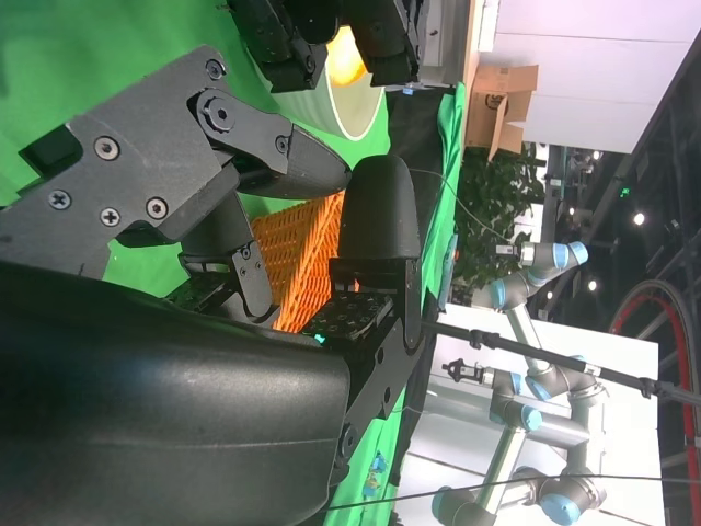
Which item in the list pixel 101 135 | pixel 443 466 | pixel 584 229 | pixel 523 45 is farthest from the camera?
pixel 584 229

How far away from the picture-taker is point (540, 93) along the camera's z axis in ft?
7.456

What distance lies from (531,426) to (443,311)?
2.233 ft

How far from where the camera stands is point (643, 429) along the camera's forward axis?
1696mm

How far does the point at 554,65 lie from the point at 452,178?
129.2 centimetres

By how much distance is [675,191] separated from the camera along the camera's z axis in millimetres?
4273

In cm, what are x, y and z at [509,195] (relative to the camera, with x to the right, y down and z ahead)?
(149.6, -64.3, 411.9)

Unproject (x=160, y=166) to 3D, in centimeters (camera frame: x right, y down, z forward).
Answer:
(-4.4, -2.2, 9.6)

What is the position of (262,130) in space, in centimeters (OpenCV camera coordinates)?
(-2.6, -3.7, 12.1)

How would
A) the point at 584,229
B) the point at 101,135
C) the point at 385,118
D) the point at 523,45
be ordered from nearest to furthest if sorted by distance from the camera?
the point at 101,135 < the point at 385,118 < the point at 523,45 < the point at 584,229

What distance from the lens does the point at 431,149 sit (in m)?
1.184

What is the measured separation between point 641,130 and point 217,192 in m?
2.824

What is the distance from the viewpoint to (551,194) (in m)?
5.269

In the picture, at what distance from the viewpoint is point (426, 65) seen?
2.120 meters

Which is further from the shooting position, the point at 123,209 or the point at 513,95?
the point at 513,95

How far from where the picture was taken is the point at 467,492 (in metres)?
1.373

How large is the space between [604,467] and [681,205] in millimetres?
3580

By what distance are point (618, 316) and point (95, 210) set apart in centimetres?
582.1

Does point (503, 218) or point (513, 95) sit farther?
point (503, 218)

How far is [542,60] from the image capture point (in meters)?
2.108

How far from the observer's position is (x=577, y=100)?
88.69 inches

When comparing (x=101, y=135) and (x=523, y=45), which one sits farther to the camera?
(x=523, y=45)

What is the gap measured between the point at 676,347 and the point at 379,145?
15.027 feet
